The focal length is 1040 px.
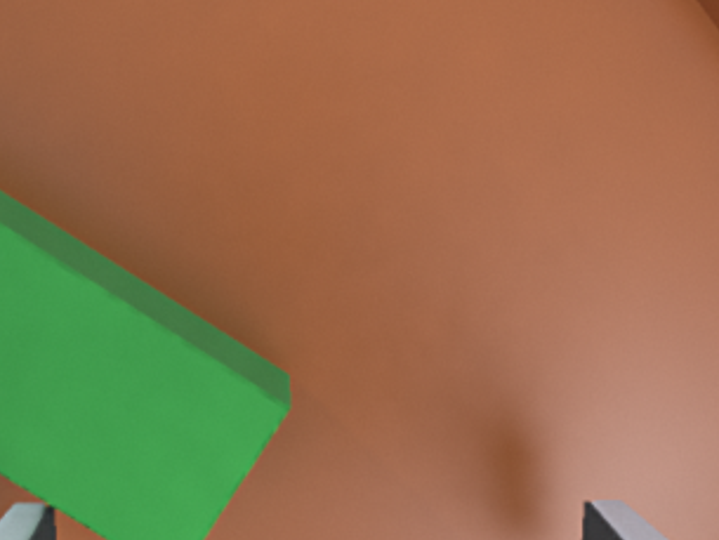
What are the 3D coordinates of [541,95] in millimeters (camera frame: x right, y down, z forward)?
(31, -30, 182)

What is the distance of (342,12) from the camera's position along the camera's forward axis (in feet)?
0.584

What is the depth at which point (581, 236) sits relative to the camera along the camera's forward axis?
0.185 meters

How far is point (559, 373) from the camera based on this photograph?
0.613ft

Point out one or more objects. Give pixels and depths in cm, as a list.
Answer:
- tray [309,159]: 18.0 cm
- block [3,336]: 15.2 cm

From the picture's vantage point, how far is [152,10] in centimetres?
17.5

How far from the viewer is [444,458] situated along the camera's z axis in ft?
0.613

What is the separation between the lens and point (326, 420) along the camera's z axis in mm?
184

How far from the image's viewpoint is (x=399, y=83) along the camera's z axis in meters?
0.180

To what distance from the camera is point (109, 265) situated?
173 millimetres
